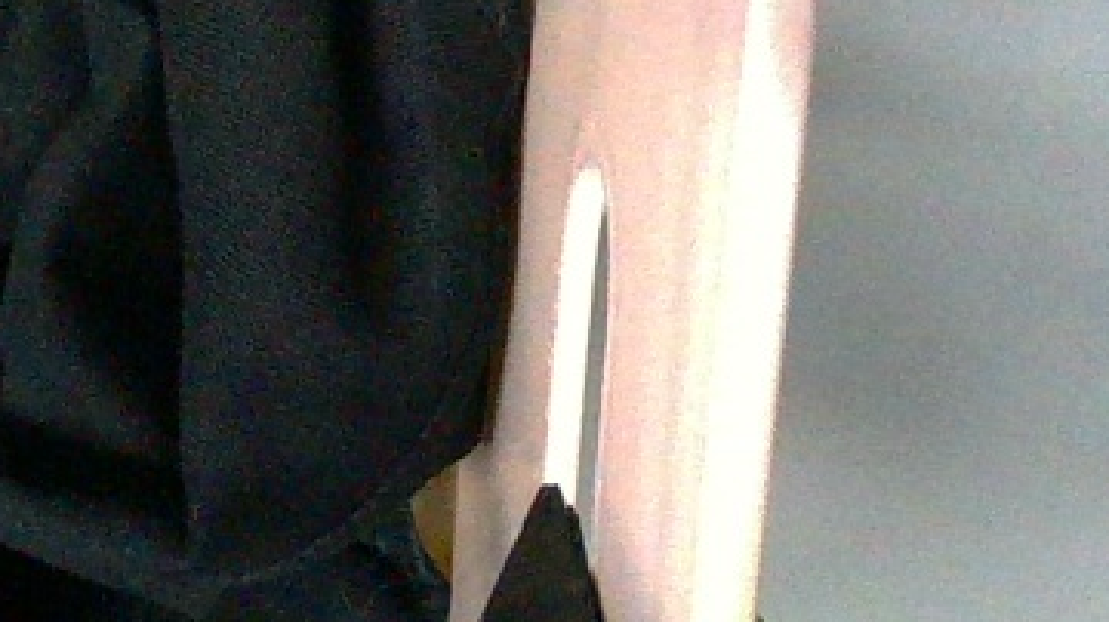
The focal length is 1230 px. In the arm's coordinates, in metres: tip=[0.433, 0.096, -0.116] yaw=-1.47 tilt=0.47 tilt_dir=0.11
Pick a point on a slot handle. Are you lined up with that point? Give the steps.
Slot handle: pixel (580, 294)
Where the gripper would land: (530, 418)
Offset right in the picture ≈ 0.003 m
Offset up in the picture ≈ 0.017 m
Picture right, in the arm's axes = (cos(yaw), sin(yaw)) = (cos(-1.47), sin(-1.47)) = (0.101, -0.995)
Picture up, in the arm's axes = (-sin(yaw), cos(yaw)) = (0.995, 0.101)
Move = offset right × picture right + offset up × picture up = 0.003 × (0.101, -0.995) + 0.017 × (0.995, 0.101) = (0.017, -0.001) m
New position = tip + move = (0.433, 0.096) + (0.017, -0.001) = (0.450, 0.095) m
Length of the move = √(0.017² + (-0.001)²) = 0.017 m
Lined up (within 0.02 m)? 0.017 < 0.02, so yes
